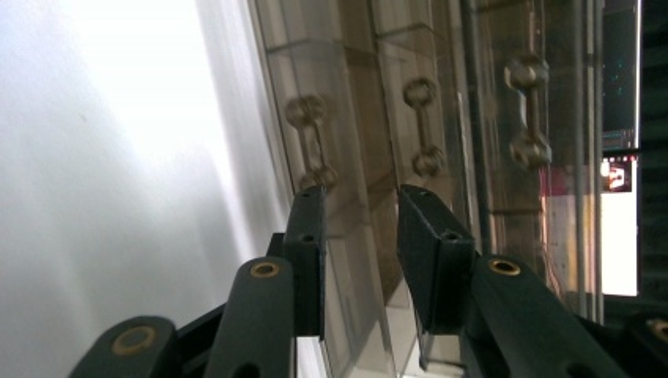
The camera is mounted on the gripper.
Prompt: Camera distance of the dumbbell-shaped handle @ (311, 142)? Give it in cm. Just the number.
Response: 11.6

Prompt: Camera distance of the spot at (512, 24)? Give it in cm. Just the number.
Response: 10.6

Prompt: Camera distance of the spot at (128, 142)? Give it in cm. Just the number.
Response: 8.1

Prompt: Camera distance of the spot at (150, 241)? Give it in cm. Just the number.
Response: 8.5

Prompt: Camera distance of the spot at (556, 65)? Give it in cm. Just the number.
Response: 10.4

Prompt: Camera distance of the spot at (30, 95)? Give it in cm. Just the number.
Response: 6.5

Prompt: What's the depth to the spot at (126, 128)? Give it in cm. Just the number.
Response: 8.1

